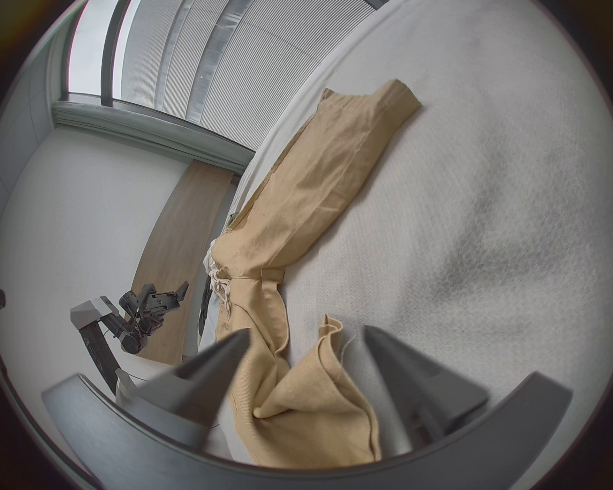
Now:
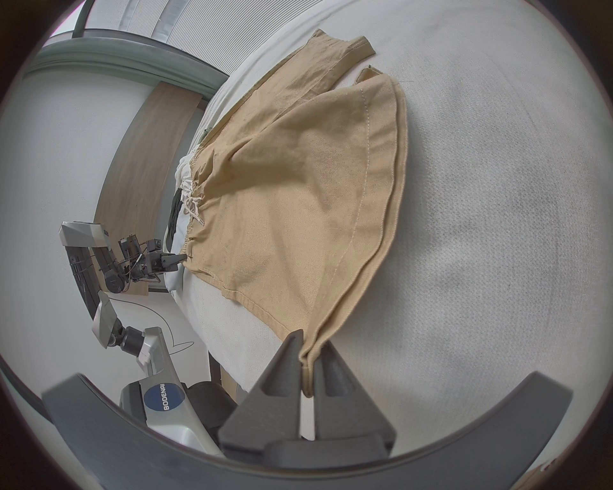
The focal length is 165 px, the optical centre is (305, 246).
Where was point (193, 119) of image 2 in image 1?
[227, 196]
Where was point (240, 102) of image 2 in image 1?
[258, 190]
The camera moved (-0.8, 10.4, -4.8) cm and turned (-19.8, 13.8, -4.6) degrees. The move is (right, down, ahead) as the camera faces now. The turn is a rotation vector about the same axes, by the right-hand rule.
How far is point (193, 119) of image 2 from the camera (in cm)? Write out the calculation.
Same point in image 1: (227, 196)
Lens distortion: too large to triangulate
Depth ≈ 89.0 cm
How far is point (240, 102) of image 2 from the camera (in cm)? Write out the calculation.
Same point in image 1: (258, 190)
Lens distortion: too large to triangulate
Depth ≈ 31.3 cm
